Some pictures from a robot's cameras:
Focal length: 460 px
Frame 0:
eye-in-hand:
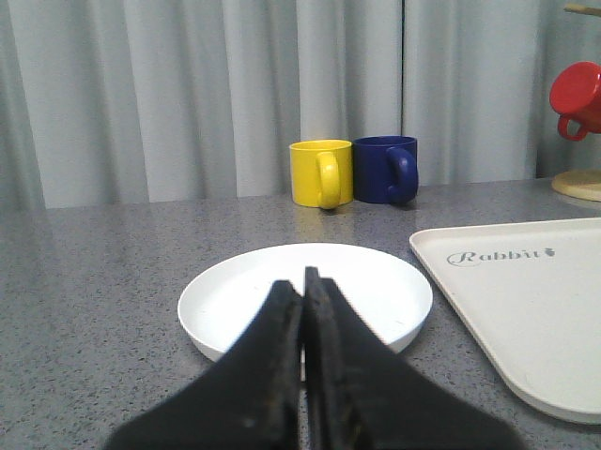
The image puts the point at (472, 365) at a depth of 28cm.
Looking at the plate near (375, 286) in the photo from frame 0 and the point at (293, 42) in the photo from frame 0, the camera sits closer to the plate near (375, 286) in the photo from frame 0.
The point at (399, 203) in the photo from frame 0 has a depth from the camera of 61cm.
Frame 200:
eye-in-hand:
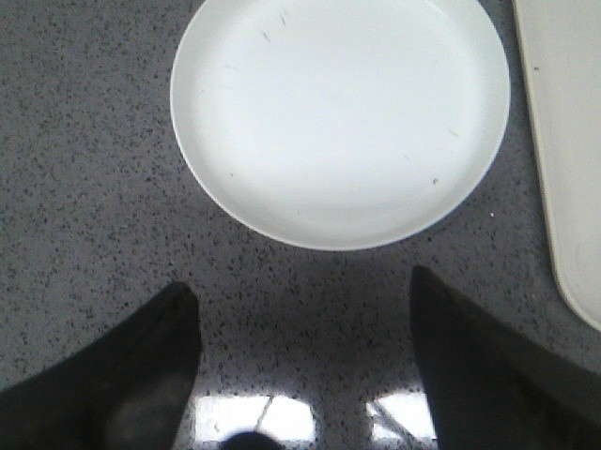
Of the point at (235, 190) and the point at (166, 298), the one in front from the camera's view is the point at (166, 298).
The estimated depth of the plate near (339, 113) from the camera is 26cm.
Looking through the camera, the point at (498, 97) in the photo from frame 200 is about 25cm away.
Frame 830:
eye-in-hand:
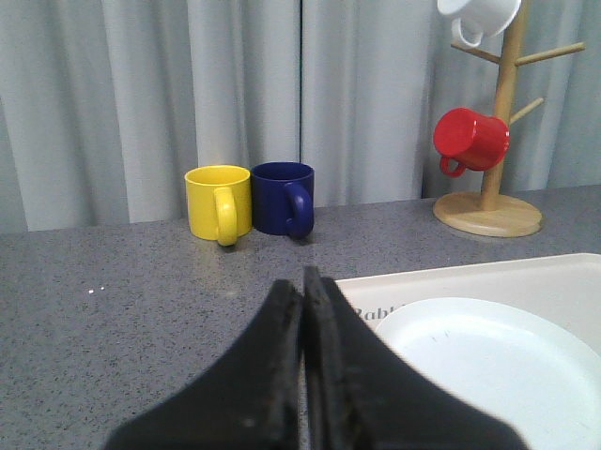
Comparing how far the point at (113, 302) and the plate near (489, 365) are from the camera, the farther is the point at (113, 302).
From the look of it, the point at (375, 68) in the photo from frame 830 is 67cm from the camera.
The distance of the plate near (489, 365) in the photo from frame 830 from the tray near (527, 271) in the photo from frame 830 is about 18cm.
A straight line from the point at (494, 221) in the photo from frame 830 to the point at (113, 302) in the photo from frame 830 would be 50cm long.
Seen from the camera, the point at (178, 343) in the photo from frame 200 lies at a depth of 10cm.
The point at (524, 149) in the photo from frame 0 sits 70cm from the camera.
